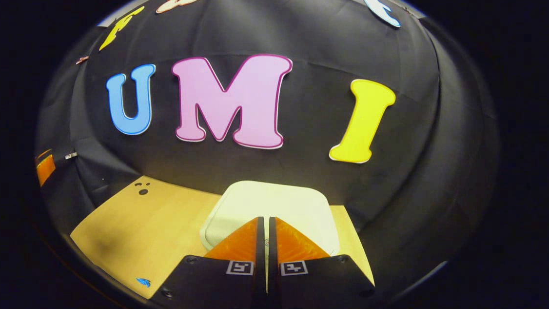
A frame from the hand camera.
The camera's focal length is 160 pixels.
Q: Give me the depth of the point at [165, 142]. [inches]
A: Around 19.0 inches
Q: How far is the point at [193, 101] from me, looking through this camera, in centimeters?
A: Around 39.0 centimeters
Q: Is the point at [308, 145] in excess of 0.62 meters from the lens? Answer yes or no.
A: No
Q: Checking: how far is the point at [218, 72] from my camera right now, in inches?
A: Around 13.6 inches
